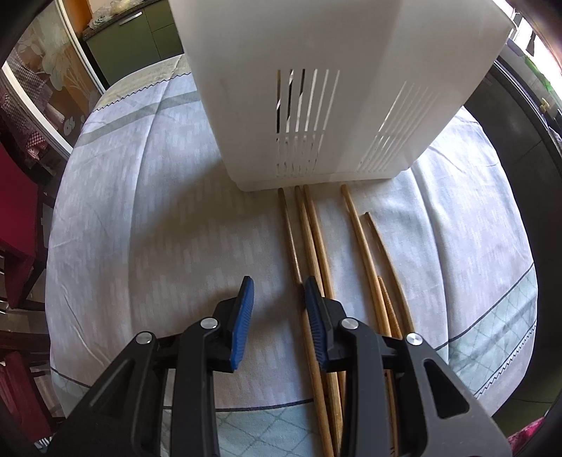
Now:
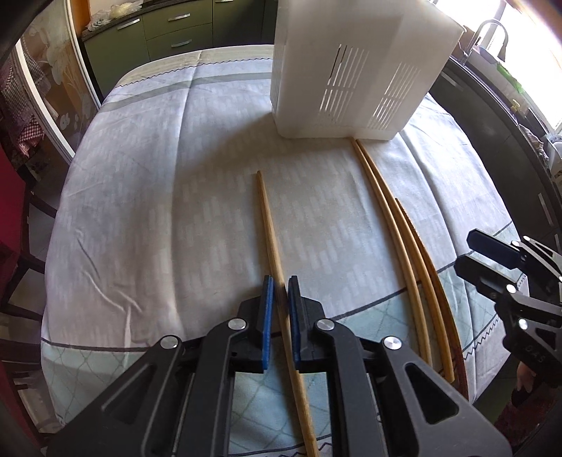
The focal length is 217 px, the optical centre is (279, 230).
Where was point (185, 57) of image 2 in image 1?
[163, 66]
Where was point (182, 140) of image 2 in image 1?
[137, 196]
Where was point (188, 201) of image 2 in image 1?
[140, 277]
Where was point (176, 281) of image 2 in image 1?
hidden
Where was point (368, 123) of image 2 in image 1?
[357, 167]
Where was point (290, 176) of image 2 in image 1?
[242, 252]
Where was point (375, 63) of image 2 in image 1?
[356, 89]
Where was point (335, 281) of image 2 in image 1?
[279, 377]
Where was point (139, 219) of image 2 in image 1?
[105, 289]
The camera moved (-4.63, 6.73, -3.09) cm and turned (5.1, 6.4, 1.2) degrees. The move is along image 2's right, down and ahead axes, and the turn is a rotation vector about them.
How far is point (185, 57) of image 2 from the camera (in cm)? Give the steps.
Match in image 1: (163, 66)
Lens distortion: too large to triangulate
Estimated depth ≈ 25.0 cm
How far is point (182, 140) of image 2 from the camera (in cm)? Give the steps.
Match in image 1: (137, 196)
Lens distortion: too large to triangulate
Estimated depth ≈ 16.7 cm
